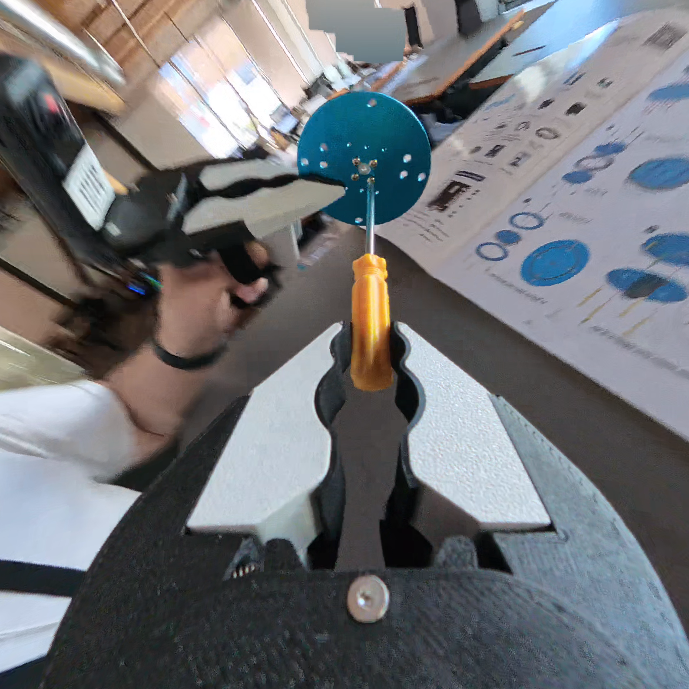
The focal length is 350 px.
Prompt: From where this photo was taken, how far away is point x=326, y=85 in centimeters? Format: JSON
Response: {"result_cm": 472.2}

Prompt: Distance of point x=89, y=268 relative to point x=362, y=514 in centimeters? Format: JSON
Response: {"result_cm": 566.0}

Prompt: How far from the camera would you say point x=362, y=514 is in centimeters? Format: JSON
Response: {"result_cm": 19.1}

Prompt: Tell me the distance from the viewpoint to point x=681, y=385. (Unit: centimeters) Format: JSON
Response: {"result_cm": 13.0}

